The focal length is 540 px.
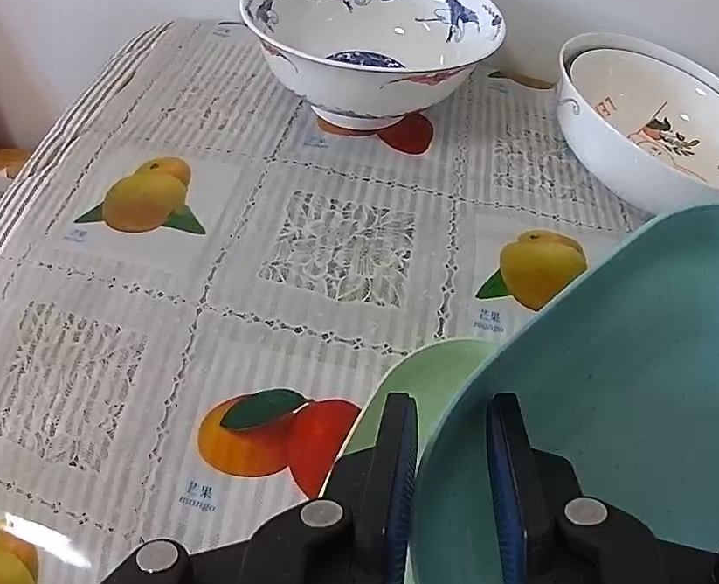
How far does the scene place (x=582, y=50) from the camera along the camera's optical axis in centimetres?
37.2

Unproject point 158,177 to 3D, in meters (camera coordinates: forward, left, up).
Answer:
(0.327, 0.132, 0.072)

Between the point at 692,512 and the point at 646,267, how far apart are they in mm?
72

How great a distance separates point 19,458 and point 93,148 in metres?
0.22

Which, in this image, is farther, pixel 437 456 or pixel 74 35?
pixel 74 35

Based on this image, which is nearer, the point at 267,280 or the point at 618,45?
the point at 267,280

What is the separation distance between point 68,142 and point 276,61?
0.562 feet

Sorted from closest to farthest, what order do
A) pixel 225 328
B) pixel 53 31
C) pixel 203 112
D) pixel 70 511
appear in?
pixel 70 511, pixel 225 328, pixel 203 112, pixel 53 31

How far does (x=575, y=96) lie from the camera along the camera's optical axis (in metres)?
0.31

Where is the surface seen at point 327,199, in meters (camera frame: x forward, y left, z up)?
(0.327, 0.020, 0.056)

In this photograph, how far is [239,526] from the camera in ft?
0.71

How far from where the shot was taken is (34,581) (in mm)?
187

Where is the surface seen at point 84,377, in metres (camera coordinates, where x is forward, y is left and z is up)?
(0.248, 0.142, -0.043)

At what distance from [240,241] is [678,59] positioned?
39.4 cm

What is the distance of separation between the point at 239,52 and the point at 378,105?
17.6 cm

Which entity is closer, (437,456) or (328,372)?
(437,456)

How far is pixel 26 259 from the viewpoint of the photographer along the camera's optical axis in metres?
0.28

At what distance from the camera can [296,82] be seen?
0.31 m

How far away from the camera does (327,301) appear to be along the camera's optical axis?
285 millimetres

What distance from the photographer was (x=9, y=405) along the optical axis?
23.3 centimetres

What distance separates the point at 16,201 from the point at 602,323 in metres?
0.36

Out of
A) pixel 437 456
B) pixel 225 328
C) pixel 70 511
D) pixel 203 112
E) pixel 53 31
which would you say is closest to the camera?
pixel 437 456

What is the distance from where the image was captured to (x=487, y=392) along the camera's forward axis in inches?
4.48
